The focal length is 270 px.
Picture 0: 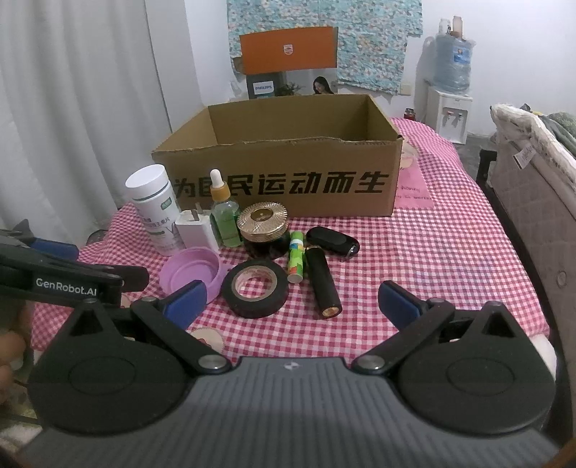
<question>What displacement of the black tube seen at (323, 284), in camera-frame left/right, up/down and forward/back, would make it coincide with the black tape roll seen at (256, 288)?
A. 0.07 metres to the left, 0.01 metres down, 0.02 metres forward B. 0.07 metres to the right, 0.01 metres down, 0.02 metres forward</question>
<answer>A.</answer>
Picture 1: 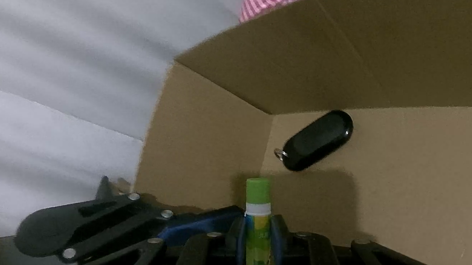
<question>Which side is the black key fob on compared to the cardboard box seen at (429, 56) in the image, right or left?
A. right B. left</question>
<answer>B.</answer>
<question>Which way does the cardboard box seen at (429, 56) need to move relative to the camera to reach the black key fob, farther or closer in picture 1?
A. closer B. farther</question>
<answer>B.</answer>
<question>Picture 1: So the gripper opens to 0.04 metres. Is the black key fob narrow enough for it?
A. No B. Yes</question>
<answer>B.</answer>
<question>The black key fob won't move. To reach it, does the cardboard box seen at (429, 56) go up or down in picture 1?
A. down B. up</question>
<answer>A.</answer>
